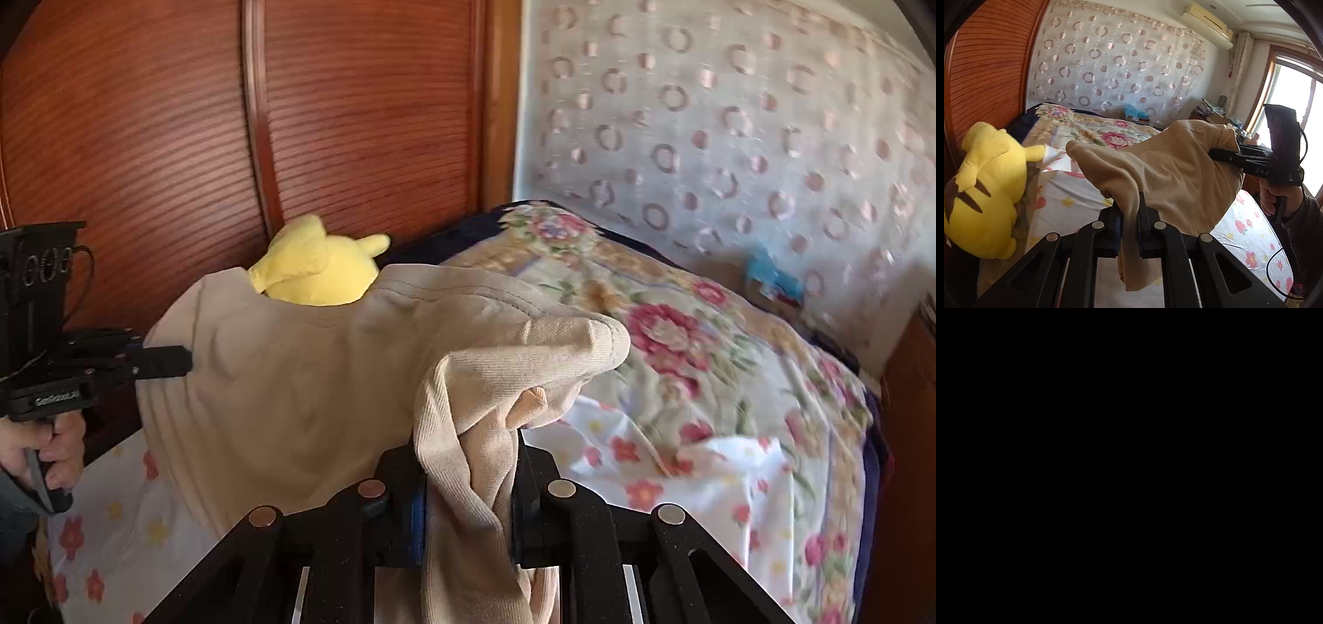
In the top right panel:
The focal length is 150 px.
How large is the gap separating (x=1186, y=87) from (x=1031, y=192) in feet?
6.91

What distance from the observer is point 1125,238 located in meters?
0.09

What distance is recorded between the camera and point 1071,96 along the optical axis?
65.73 inches

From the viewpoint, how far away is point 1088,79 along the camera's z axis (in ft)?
5.29

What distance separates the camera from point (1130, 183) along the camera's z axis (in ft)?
0.35

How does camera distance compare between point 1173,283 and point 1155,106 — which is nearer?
point 1173,283

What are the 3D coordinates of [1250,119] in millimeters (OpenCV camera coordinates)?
(1555, -484, 1515)

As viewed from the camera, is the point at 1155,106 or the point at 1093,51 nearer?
the point at 1093,51

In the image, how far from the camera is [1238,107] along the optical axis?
5.547ft

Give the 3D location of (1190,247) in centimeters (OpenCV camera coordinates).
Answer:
(3.0, 4.8, 6.3)

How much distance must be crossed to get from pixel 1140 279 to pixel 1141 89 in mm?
1971

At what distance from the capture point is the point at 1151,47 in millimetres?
1523

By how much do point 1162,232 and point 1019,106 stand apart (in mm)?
1126

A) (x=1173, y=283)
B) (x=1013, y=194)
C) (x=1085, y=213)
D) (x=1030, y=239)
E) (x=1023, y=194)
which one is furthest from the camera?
(x=1023, y=194)

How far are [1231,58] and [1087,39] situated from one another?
2.10 metres

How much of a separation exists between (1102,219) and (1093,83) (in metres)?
1.87

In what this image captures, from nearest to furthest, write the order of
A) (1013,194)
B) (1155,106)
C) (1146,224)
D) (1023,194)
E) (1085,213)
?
(1146,224)
(1085,213)
(1013,194)
(1023,194)
(1155,106)

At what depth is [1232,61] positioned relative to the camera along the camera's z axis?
1617mm

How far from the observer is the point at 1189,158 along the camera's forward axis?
7.44 inches

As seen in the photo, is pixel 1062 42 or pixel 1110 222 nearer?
pixel 1110 222

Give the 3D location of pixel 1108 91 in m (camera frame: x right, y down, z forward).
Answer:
(-0.307, -0.784, 1.752)

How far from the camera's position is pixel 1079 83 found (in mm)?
1607

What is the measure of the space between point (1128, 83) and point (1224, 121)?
1.30m
